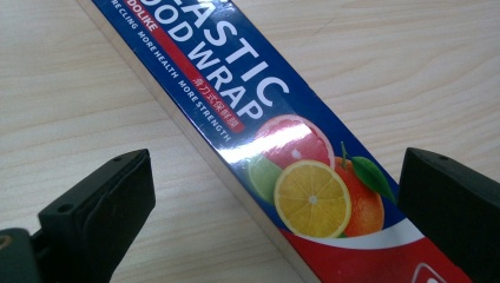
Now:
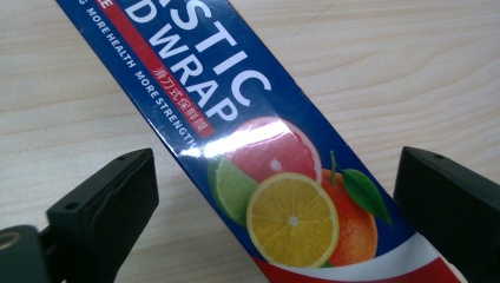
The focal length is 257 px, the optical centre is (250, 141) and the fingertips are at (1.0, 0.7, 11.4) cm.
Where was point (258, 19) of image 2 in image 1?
[269, 33]
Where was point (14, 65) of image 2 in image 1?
[64, 81]
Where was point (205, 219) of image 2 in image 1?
[231, 210]
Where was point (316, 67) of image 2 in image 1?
[323, 74]
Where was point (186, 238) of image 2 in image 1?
[215, 227]
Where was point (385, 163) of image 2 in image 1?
[389, 157]
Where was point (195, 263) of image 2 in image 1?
[223, 249]
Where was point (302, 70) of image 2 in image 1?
[310, 76]
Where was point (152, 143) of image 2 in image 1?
[182, 143]
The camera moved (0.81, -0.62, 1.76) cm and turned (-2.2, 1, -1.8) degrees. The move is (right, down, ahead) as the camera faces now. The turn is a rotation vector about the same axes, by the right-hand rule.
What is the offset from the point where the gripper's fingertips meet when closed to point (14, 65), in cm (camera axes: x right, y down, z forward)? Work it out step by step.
Same point in image 1: (64, 81)
Lens distortion: small
With the camera's turn undone = (64, 81) rotated by (2.2, -1, 1.8) degrees = (57, 64)
Shift in x = 57 − 14 = 43 px
Pixels from centre = 57 − 250 = -193 px
Depth = (focal length × move right − pixels from centre × move ahead) ÷ shift = (257 × 0.81 − (-193) × 1.76) ÷ 43 = (208.17 − (-339.68)) ÷ 43 = 547.85 ÷ 43 = 12.7 cm
Right of the camera = (x − centre x) × depth ÷ focal length = (14 − 250) × 12.7 ÷ 257 = -11.7 cm
Down from the camera = (y − centre y) × depth ÷ focal length = (65 − 141) × 12.7 ÷ 257 = -3.8 cm
From the fingertips = (right, down, depth) − fingertips = (-11.7, -3.8, 12.7) − (1.0, 0.7, 11.4) = (-12.7, -4.5, 1.3) cm
Would closing now pinch that exact spot? no
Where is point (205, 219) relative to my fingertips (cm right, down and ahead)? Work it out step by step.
Same point in image 1: (231, 210)
Lens distortion: small
With the camera's turn undone = (231, 210) rotated by (2.2, -1, 1.8) degrees = (225, 199)
Shift in x = 225 − 205 = 20 px
Pixels from centre = 225 − 250 = -25 px
Depth = (focal length × move right − pixels from centre × move ahead) ÷ shift = (257 × 0.81 − (-25) × 1.76) ÷ 20 = (208.17 − (-44)) ÷ 20 = 252.17 ÷ 20 = 12.6 cm
Right of the camera = (x − centre x) × depth ÷ focal length = (205 − 250) × 12.6 ÷ 257 = -2.2 cm
Down from the camera = (y − centre y) × depth ÷ focal length = (219 − 141) × 12.6 ÷ 257 = 3.8 cm
From the fingertips = (right, down, depth) − fingertips = (-2.2, 3.8, 12.6) − (1.0, 0.7, 11.4) = (-3.2, 3.1, 1.2) cm
Would closing now pinch that exact spot? no
